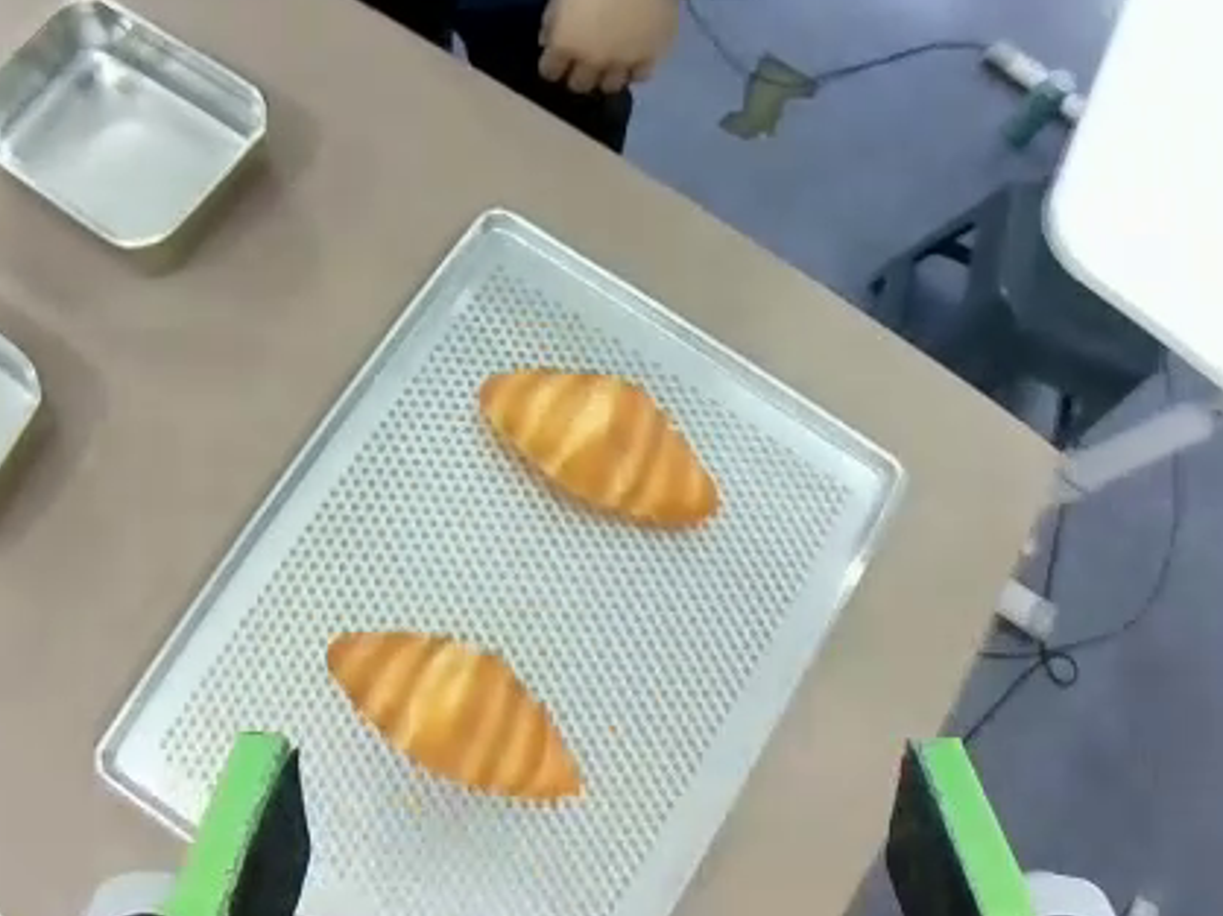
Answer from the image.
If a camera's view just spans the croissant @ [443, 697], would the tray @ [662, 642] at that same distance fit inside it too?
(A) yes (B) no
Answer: (B)
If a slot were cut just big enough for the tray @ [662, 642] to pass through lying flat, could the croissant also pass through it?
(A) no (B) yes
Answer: (B)
